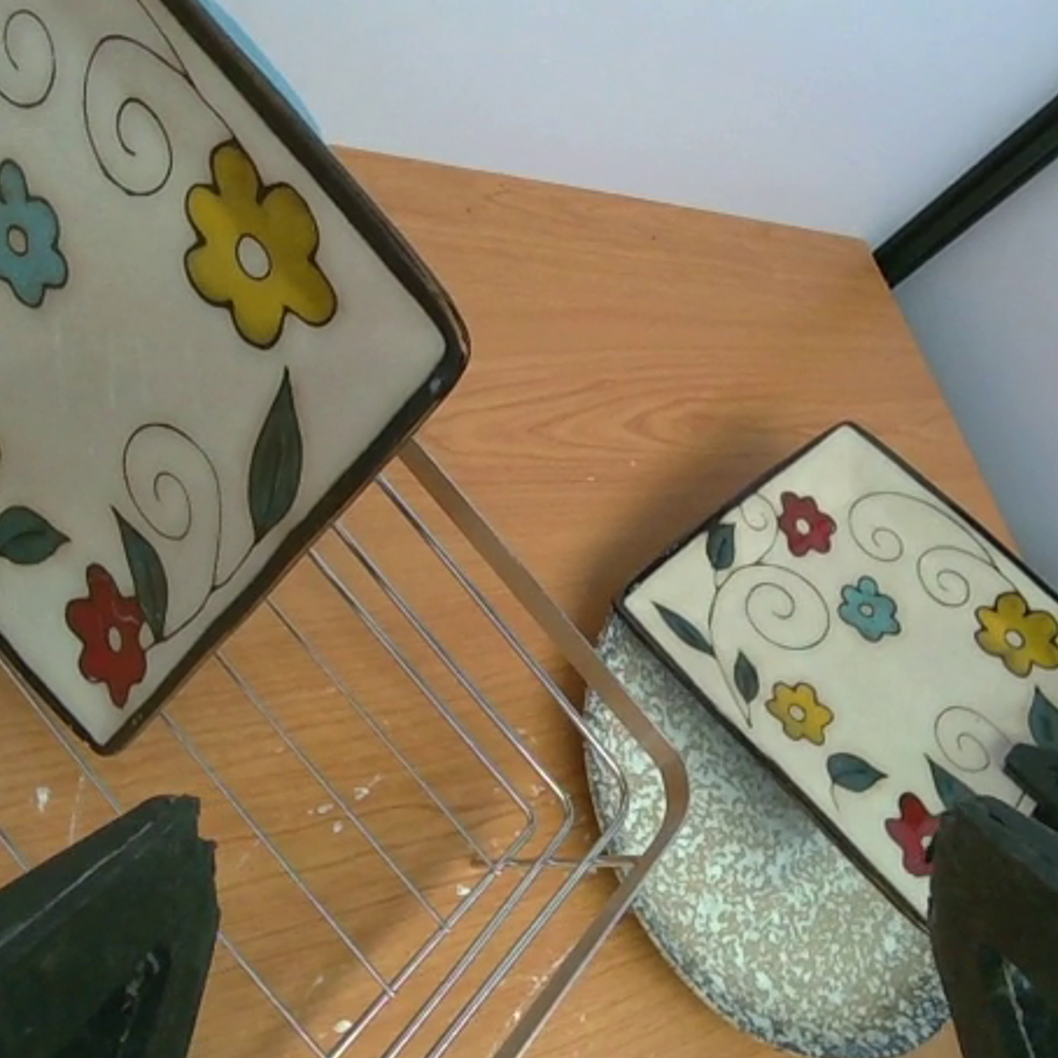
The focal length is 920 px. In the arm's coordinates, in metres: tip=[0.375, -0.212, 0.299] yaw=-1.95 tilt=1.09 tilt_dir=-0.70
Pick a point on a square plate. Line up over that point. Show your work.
Square plate: at (840, 614)
Spot straight below the gripper: (138, 1017)
Offset right in the image ≈ 0.292 m
Offset up in the image ≈ 0.196 m
Image right, in the arm's axes = (cos(yaw), sin(yaw)) = (cos(-1.95), sin(-1.95)) = (-0.370, -0.929)
Image up, in the arm's axes = (-sin(yaw), cos(yaw)) = (0.929, -0.370)
Move = offset right × image right + offset up × image up = 0.292 × (-0.370, -0.929) + 0.196 × (0.929, -0.370) = (0.074, -0.344) m
New position = tip + move = (0.375, -0.212) + (0.074, -0.344) = (0.449, -0.556) m
Distance to move = √(0.074² + (-0.344)²) = 0.352 m
Lined up already (within 0.02 m)? 0.352 ≥ 0.02, so no
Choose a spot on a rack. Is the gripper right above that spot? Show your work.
Rack: at (411, 856)
Spot straight below the gripper: (138, 1017)
Offset right in the image ≈ 0.091 m
Offset up in the image ≈ 0.062 m
Image right, in the arm's axes = (cos(yaw), sin(yaw)) = (cos(-1.95), sin(-1.95)) = (-0.370, -0.929)
Image up, in the arm's axes = (-sin(yaw), cos(yaw)) = (0.929, -0.370)
Move = offset right × image right + offset up × image up = 0.091 × (-0.370, -0.929) + 0.062 × (0.929, -0.370) = (0.024, -0.107) m
New position = tip + move = (0.375, -0.212) + (0.024, -0.107) = (0.399, -0.319) m
Distance to move = √(0.024² + (-0.107)²) = 0.110 m
Lined up (within 0.02 m)? 0.110 ≥ 0.02, so no
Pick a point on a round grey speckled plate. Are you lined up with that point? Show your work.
Round grey speckled plate: at (767, 921)
Spot straight below the gripper: (138, 1017)
Offset right in the image ≈ 0.272 m
Offset up in the image ≈ 0.051 m
Image right, in the arm's axes = (cos(yaw), sin(yaw)) = (cos(-1.95), sin(-1.95)) = (-0.370, -0.929)
Image up, in the arm's axes = (-sin(yaw), cos(yaw)) = (0.929, -0.370)
Move = offset right × image right + offset up × image up = 0.272 × (-0.370, -0.929) + 0.051 × (0.929, -0.370) = (-0.053, -0.272) m
New position = tip + move = (0.375, -0.212) + (-0.053, -0.272) = (0.322, -0.484) m
Distance to move = √((-0.053)² + (-0.272)²) = 0.277 m
Lined up (within 0.02 m)? 0.277 ≥ 0.02, so no
